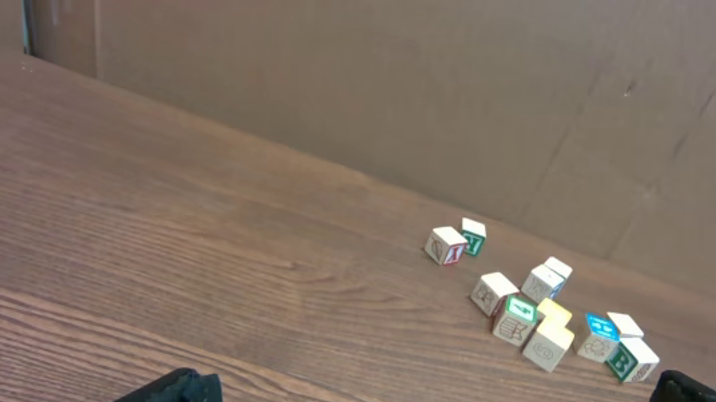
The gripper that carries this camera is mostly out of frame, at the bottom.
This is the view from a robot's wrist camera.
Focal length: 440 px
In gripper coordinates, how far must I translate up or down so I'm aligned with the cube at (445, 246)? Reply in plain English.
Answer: For the arm to point straight at the cube at (445, 246), its up/down shift in the tool frame is 13.8 centimetres down.
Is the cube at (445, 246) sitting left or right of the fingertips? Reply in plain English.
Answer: Relative to the gripper, the cube at (445, 246) is on the right.
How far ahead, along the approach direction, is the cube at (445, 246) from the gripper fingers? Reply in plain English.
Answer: The approach-axis offset between the TCP and the cube at (445, 246) is 34.8 centimetres.
